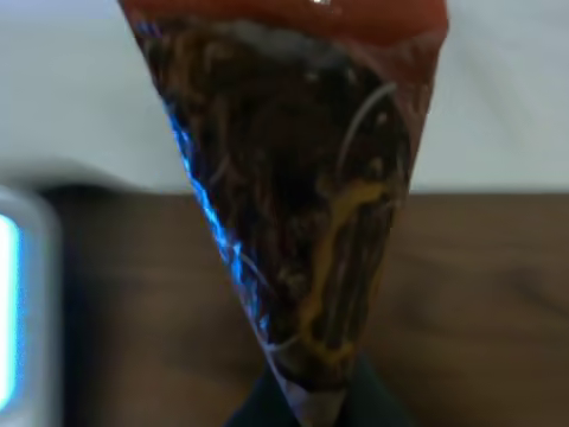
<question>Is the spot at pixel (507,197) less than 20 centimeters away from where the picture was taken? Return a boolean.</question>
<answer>false</answer>
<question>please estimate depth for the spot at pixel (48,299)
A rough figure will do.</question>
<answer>Looks like 22 centimeters.</answer>
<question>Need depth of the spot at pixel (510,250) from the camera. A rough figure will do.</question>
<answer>I'd say 27 centimeters.</answer>
